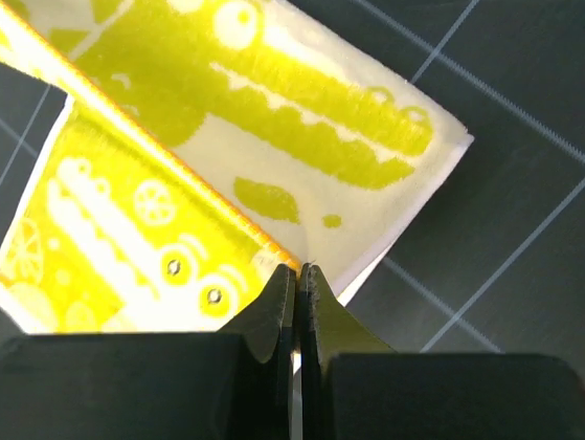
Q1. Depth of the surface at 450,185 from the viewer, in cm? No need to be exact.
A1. 23 centimeters, roughly.

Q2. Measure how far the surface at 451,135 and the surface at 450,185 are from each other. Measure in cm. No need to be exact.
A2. Roughly 4 centimeters in a straight line.

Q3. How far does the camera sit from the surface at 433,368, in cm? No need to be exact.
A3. I'd estimate 3 centimeters.

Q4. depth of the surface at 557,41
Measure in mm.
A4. About 205 millimeters from the camera.

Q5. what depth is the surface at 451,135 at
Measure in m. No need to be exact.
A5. That's 0.20 meters.

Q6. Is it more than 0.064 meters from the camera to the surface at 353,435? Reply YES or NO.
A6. NO.

